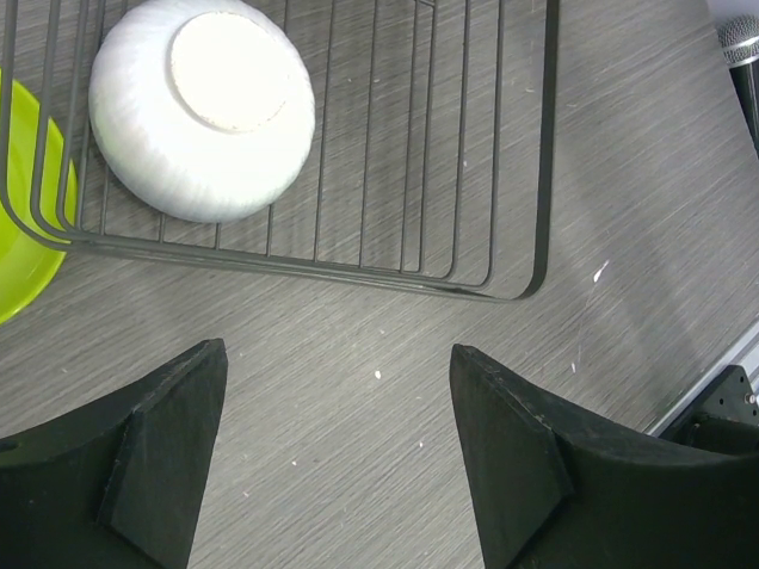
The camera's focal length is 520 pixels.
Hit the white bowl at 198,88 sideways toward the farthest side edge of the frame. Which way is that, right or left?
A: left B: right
B

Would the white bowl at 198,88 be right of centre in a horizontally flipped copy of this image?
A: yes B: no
A

